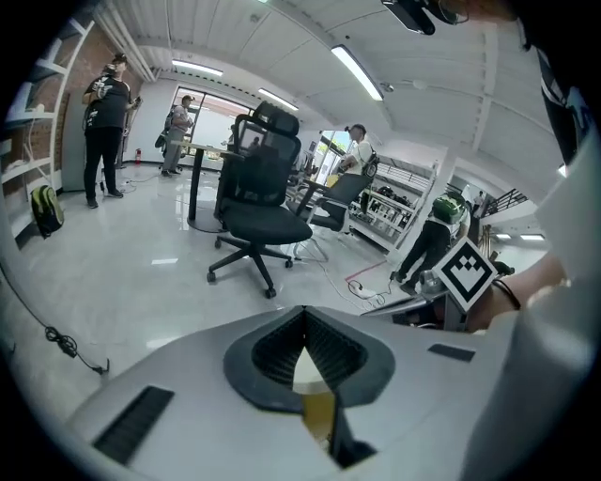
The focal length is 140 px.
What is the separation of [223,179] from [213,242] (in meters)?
0.701

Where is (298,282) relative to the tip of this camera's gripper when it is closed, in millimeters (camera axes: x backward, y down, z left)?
(-961, 284, 29)

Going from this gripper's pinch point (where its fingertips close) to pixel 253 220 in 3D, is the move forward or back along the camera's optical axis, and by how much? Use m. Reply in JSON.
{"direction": "forward", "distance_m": 0.593}

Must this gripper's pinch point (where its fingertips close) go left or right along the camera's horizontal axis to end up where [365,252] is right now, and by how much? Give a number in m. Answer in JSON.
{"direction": "right", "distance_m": 1.094}

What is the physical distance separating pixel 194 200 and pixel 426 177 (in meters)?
3.789

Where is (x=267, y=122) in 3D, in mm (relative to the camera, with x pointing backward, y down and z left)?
(-782, -785, 226)

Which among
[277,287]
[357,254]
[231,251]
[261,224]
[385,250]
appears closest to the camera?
[261,224]

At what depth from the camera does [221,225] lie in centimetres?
136.2

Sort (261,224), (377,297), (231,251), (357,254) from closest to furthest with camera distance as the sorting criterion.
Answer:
(261,224)
(231,251)
(377,297)
(357,254)

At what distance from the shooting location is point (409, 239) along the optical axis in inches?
97.45

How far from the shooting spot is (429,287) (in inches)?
5.94

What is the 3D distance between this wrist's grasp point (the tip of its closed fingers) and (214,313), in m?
0.756

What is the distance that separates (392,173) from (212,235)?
3.633 meters

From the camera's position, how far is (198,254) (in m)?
0.922

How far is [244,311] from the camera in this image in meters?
0.699

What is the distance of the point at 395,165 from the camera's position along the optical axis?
2.585 meters

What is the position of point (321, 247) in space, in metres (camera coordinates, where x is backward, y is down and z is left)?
(-1.792, 0.110, -0.266)

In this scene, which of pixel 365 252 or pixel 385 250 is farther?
pixel 385 250

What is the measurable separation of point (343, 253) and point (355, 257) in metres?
0.202

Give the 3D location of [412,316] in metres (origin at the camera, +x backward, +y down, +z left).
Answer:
(-0.137, 0.097, -0.141)

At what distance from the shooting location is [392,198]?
2441mm

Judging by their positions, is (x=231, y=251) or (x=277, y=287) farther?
(x=231, y=251)

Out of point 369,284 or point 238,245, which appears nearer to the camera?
point 238,245

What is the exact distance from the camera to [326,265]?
1.454m

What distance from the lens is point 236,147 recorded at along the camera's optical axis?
75.8 centimetres

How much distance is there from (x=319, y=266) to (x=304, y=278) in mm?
295

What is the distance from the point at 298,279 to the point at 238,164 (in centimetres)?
93.4
